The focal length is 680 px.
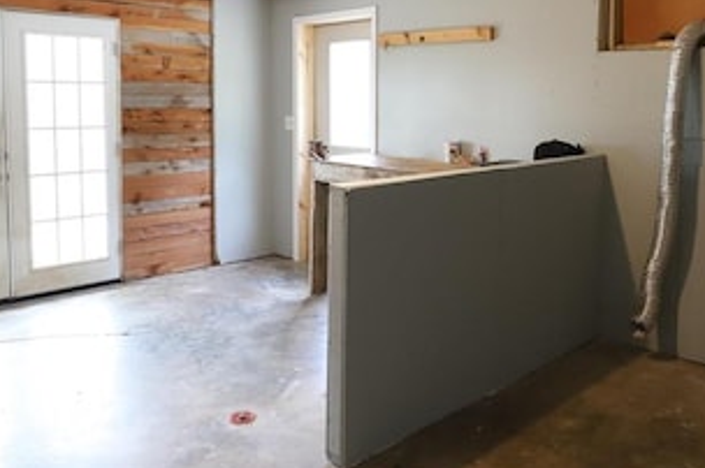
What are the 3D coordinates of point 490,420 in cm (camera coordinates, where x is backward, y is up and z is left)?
(-314, -83, -64)

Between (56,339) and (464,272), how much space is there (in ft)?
8.52

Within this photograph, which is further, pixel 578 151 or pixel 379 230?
pixel 578 151

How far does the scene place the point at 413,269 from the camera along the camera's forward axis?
9.39 feet

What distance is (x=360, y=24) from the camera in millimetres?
5395

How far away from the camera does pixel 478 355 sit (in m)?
3.28

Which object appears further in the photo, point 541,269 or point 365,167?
point 365,167

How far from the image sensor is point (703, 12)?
344 centimetres

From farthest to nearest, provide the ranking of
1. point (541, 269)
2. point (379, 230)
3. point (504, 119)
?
point (504, 119)
point (541, 269)
point (379, 230)

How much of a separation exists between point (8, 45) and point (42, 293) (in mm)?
1734

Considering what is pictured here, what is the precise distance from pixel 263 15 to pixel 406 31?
1742 millimetres

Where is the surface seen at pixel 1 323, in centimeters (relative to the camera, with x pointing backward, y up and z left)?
(-477, -51, 212)

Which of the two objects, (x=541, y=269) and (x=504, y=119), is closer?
(x=541, y=269)

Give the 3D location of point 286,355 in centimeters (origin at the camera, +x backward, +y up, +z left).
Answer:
(-403, -65, 33)

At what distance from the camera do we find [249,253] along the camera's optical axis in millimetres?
6361

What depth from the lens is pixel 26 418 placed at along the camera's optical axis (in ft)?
11.2

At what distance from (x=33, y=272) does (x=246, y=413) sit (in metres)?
2.63

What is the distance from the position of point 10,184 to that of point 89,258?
776 mm

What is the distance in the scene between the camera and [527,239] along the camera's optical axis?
134 inches

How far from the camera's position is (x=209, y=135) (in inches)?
233

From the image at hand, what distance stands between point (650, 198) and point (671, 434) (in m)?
1.32

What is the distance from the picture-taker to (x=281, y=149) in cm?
619

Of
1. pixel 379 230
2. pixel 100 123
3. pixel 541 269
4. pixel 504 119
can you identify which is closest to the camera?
pixel 379 230
